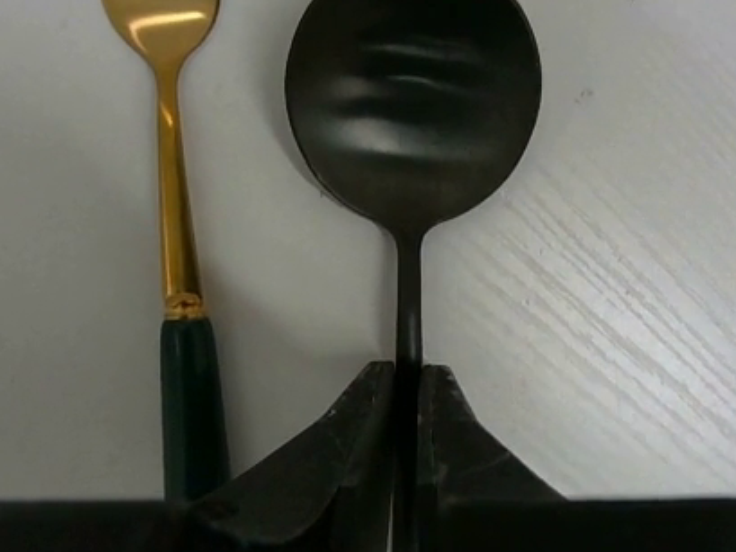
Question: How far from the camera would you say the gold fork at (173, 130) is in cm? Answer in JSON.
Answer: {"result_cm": 14.6}

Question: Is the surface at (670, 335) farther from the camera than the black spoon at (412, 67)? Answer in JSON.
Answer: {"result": true}

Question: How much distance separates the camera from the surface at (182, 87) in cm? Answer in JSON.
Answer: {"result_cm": 14.9}

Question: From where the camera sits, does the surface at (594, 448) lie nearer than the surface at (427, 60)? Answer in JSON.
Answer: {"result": false}

